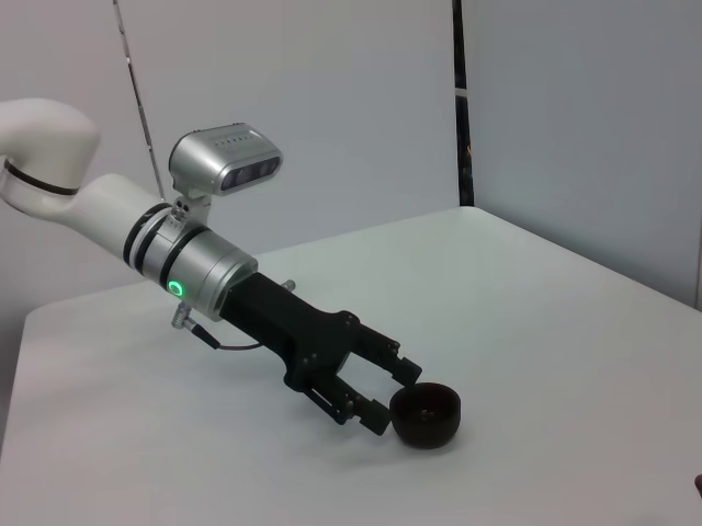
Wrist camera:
**Which is farther away in this picture, point (x=491, y=193) or point (x=641, y=77)? Use a full sentence.**
Of the two, point (x=491, y=193) and point (x=641, y=77), the farther is point (x=491, y=193).

**Which is farther away in this picture, point (x=217, y=250) or point (x=664, y=60)? Use a full sentence.**
Of the two, point (x=217, y=250) and point (x=664, y=60), the farther is point (x=664, y=60).

**Which is farther away in this picture, point (x=136, y=299) or point (x=317, y=387)? Use a full sentence.**
Of the two, point (x=136, y=299) and point (x=317, y=387), the farther is point (x=136, y=299).

**What's the z-distance of point (x=444, y=224) from the camera? Use a full sentence.**
The z-distance from the camera to point (x=444, y=224) is 90.7 cm.

**distance from point (x=317, y=387) to point (x=136, y=299)? Use a full sentence.**
The Euclidean distance from point (x=317, y=387) to point (x=136, y=299) measures 39.4 cm.

